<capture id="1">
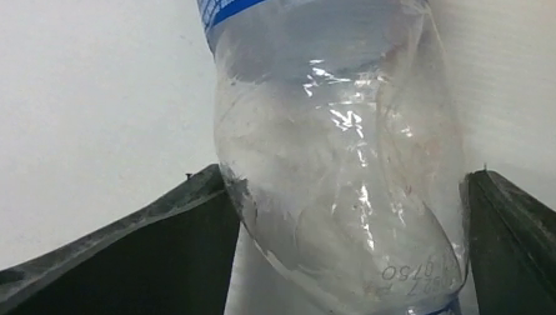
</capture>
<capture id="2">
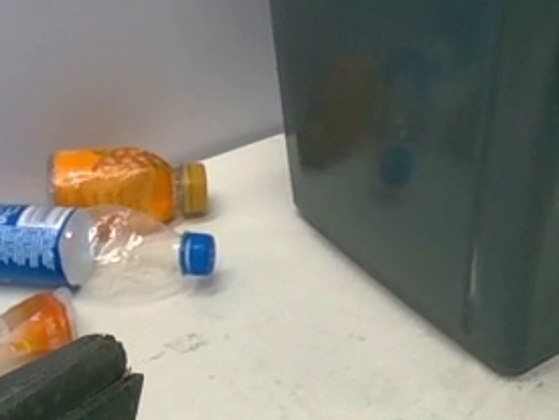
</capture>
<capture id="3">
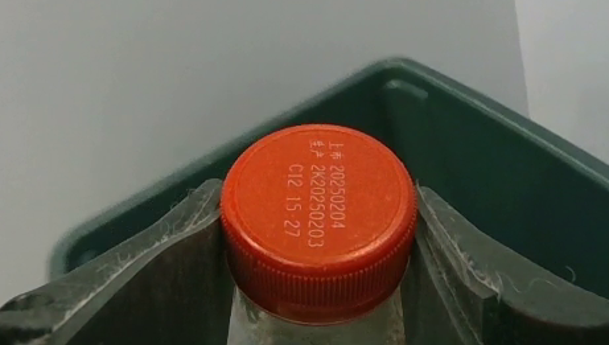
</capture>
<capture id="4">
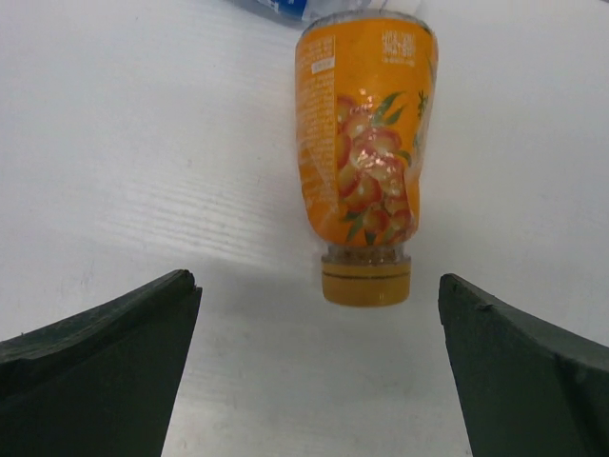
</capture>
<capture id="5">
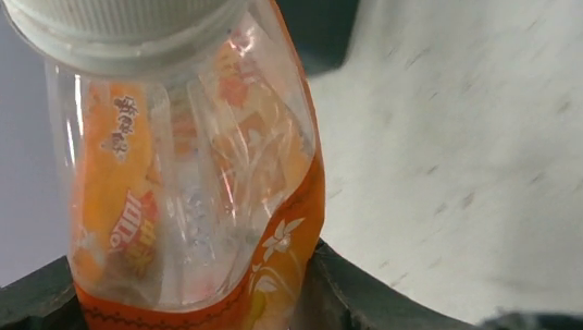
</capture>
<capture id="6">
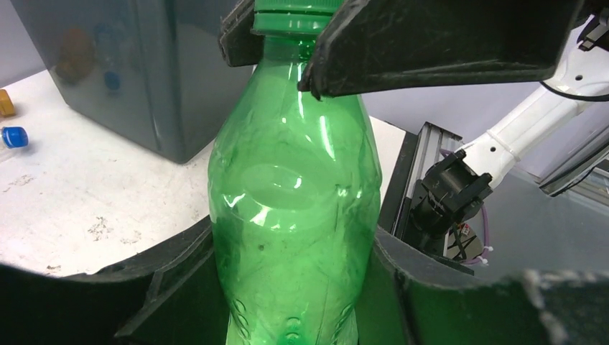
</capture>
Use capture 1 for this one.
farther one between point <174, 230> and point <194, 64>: Point <194, 64>
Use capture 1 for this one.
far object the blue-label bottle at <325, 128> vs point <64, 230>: Point <64, 230>
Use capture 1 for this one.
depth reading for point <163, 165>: 17 centimetres
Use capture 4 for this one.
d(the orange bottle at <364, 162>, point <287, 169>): 7 centimetres
